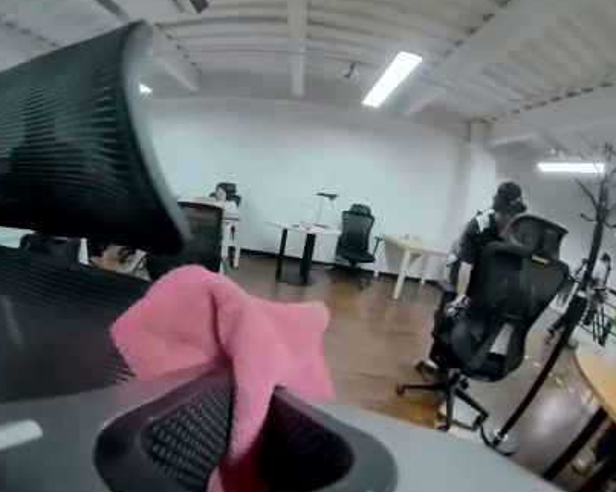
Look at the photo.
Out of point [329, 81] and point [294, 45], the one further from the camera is point [329, 81].
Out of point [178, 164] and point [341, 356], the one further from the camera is point [178, 164].
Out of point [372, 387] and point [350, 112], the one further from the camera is point [350, 112].
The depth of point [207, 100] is 3.22 m.
